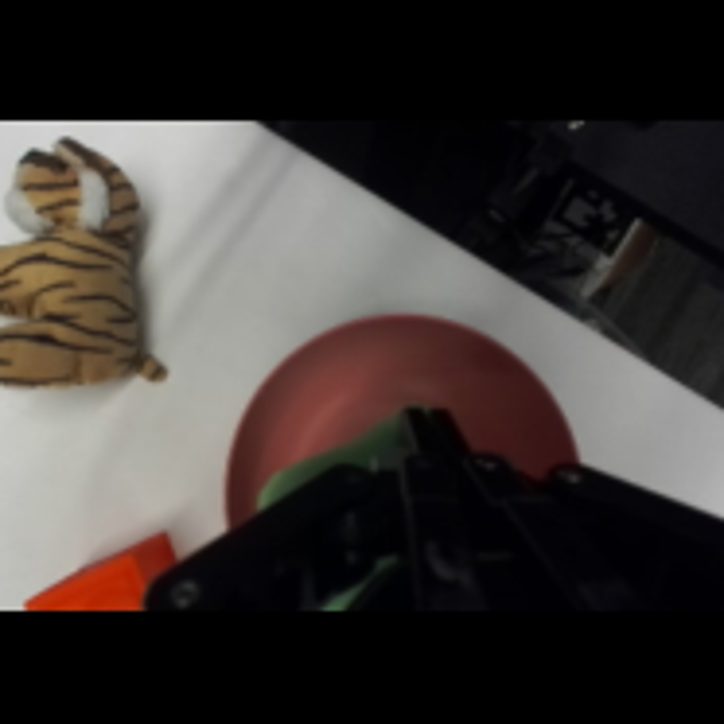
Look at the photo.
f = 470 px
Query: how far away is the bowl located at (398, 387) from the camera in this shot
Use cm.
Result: 27.7
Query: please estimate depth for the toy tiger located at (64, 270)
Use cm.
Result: 22.8
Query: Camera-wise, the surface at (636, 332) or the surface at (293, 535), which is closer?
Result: surface at (293, 535)
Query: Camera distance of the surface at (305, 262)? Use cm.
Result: 29.5
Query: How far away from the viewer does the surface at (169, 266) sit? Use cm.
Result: 28.8
